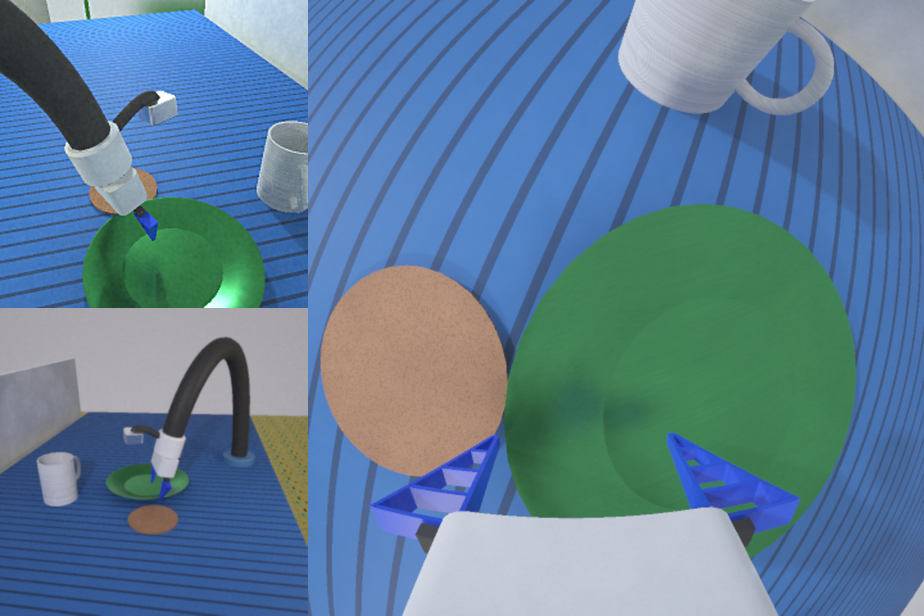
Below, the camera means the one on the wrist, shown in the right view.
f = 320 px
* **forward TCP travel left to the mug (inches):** 0.7
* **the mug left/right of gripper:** right
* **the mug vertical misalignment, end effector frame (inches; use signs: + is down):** -7.0
